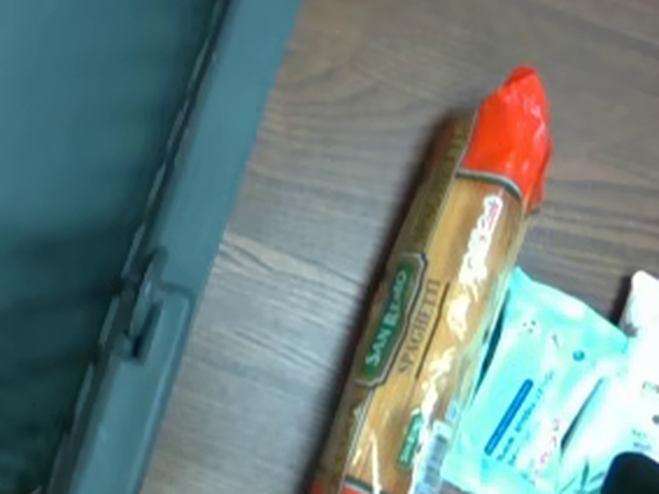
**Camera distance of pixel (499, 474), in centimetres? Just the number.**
44.0

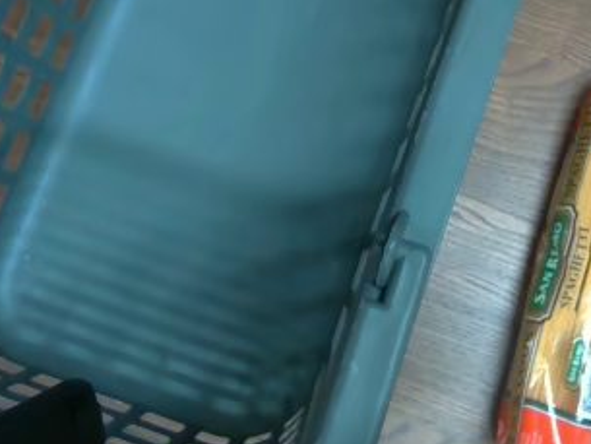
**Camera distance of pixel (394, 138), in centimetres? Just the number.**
42.8

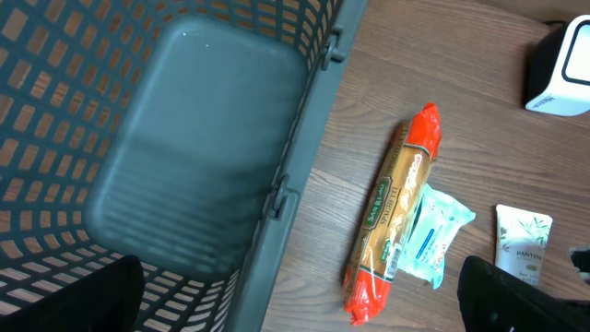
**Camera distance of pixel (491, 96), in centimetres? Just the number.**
49.1

